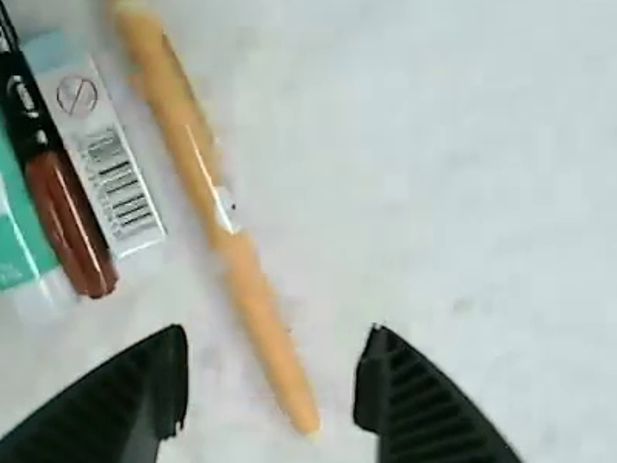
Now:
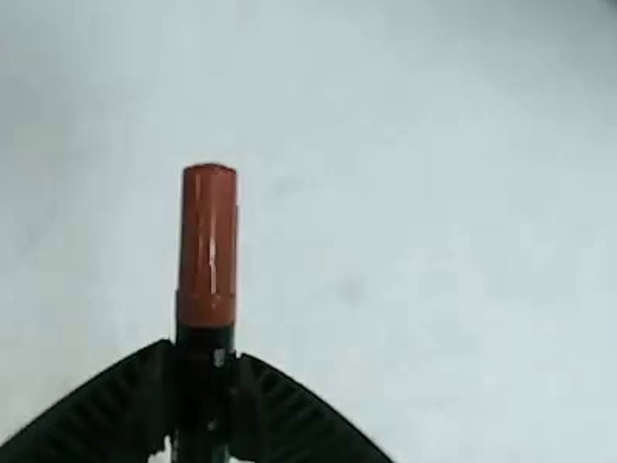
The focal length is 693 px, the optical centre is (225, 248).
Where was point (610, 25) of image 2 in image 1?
out of view
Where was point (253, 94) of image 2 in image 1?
out of view
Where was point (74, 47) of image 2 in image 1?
out of view
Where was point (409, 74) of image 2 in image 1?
out of view
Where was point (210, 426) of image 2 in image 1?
moved
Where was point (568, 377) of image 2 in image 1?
[593, 8]
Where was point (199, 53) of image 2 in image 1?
out of view
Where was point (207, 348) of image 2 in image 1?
moved
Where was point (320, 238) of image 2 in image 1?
out of view
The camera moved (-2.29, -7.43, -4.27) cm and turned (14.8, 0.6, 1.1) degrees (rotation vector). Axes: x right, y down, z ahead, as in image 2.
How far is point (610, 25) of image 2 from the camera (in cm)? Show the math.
Match in image 1: out of view, so can't triangulate
Estimated depth: about 30.1 cm
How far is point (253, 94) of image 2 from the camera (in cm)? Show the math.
Match in image 1: out of view, so can't triangulate
Estimated depth: about 27.8 cm
